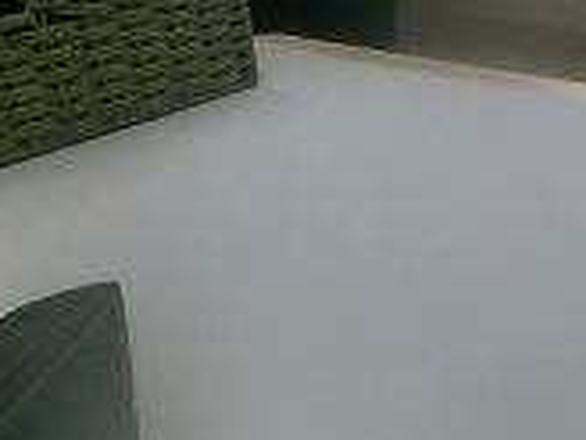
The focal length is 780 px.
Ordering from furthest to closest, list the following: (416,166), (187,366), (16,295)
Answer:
(416,166) → (16,295) → (187,366)

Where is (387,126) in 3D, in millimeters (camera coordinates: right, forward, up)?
(57, 463, 55)

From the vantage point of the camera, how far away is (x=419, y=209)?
35.8 cm

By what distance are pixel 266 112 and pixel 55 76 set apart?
0.398 feet

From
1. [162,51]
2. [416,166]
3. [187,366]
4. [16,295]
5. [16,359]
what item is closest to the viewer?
[16,359]

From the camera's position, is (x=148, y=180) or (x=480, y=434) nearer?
(x=480, y=434)

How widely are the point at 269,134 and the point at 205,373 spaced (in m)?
0.229

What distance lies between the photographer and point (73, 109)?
1.549ft

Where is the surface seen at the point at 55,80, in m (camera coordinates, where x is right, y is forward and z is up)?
(-0.127, 0.462, 0.076)

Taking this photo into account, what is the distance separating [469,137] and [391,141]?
0.045 metres

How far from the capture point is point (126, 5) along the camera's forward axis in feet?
1.585

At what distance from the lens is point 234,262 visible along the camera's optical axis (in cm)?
33.0

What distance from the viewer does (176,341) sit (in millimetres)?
282

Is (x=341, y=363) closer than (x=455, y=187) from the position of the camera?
Yes

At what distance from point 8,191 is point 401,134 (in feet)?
0.681

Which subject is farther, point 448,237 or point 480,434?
point 448,237

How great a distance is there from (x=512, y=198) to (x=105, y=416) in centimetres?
30.0

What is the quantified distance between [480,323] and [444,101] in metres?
0.254

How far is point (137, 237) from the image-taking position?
36.0 cm

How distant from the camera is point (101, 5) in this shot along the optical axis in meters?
0.472

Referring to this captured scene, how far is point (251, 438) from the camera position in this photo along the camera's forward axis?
9.10 inches

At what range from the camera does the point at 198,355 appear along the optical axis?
273 millimetres

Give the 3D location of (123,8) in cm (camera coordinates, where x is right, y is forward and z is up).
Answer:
(-9.5, 48.1, 12.2)
